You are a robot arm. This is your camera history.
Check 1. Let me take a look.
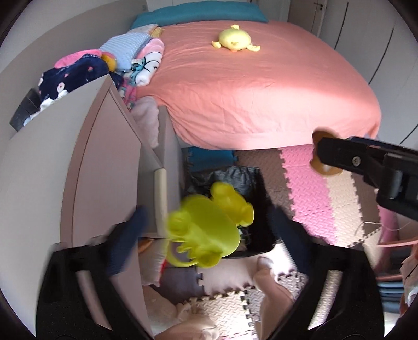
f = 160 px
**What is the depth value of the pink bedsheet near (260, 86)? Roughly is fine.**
Seen from the camera, the pink bedsheet near (260, 86) lies at a depth of 58 centimeters.

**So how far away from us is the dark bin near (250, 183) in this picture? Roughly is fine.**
Seen from the camera, the dark bin near (250, 183) lies at a depth of 69 centimeters.

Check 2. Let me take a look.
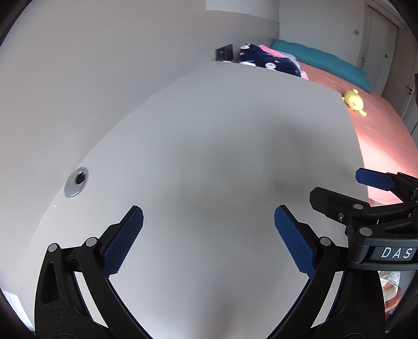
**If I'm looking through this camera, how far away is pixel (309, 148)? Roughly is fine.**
The distance from the camera to pixel (309, 148) is 22 centimeters.

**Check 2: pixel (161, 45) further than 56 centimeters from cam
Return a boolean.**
False

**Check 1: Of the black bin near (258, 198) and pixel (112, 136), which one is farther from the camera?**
Of the pair pixel (112, 136) and the black bin near (258, 198), the one farther out is the black bin near (258, 198).

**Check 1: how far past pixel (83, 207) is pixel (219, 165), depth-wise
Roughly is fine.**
Compared with pixel (83, 207), pixel (219, 165) is farther from the lens by 81 centimeters.

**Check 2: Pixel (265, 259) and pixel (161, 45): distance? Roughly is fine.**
Taking depth into account, pixel (265, 259) and pixel (161, 45) are 47 centimeters apart.

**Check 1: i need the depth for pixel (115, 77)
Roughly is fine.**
From the look of it, pixel (115, 77) is 40 centimeters from the camera.

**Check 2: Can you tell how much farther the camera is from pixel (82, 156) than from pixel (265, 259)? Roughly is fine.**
The depth gap between pixel (265, 259) and the farther pixel (82, 156) is 11 centimeters.

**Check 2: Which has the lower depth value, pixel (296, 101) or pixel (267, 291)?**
From the camera's viewpoint, the closer of pixel (296, 101) and pixel (267, 291) is pixel (267, 291).

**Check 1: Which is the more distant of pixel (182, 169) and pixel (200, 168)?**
Of the two, pixel (182, 169) and pixel (200, 168), the farther is pixel (200, 168).

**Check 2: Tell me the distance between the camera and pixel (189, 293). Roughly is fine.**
The camera sees pixel (189, 293) at a depth of 12 centimeters.

